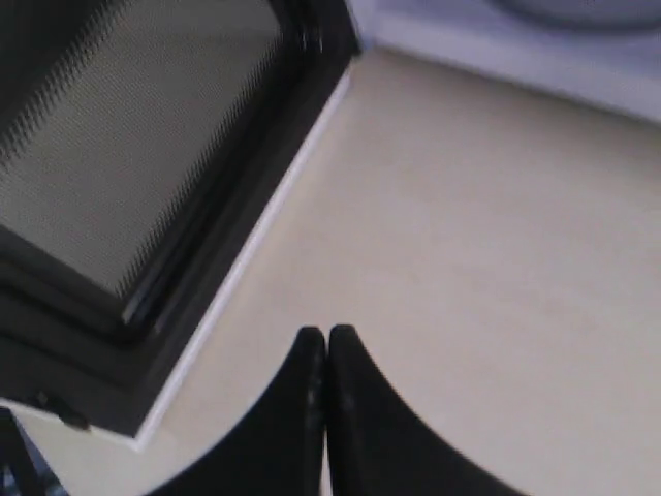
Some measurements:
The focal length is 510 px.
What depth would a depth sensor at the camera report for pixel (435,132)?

40.0 centimeters.

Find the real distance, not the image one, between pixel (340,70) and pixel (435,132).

10.0 centimeters.

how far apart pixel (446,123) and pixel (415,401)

21.1 centimeters.

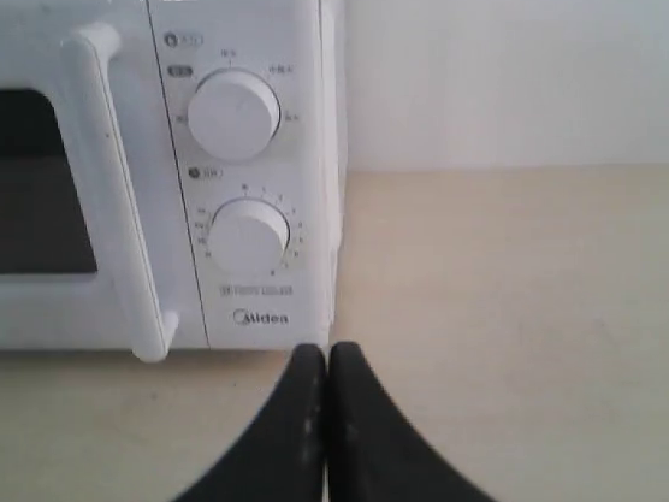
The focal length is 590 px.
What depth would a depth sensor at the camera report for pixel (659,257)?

50.4 centimeters.

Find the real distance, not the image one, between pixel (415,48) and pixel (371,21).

5.2 centimeters.

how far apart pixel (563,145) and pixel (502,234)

16.4 centimeters.

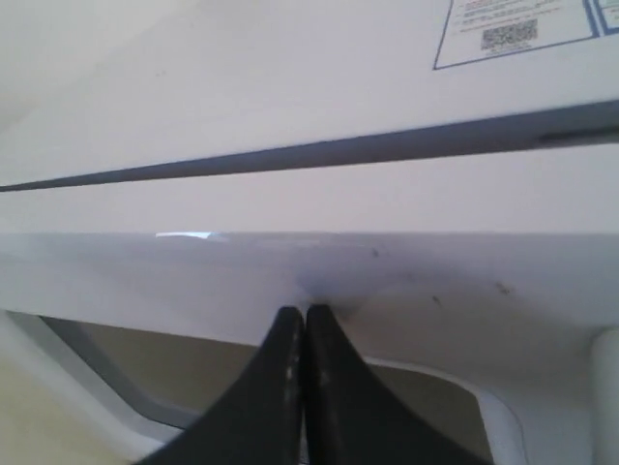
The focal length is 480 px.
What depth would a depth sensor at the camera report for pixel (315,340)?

9.7 centimeters.

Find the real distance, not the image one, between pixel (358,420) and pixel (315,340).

2.8 centimeters.

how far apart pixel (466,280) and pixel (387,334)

3.1 centimeters.

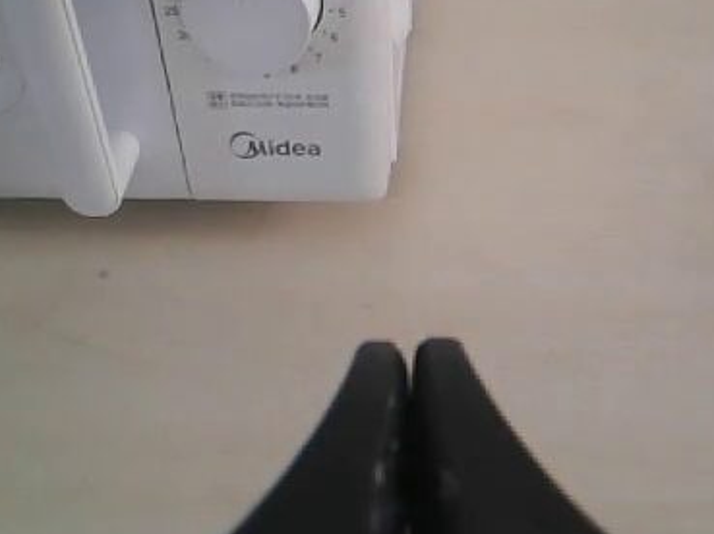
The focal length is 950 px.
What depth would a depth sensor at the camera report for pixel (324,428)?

9.5 centimeters.

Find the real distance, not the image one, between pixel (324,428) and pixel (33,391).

27.2 centimeters.

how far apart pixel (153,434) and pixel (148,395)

1.7 centimeters.

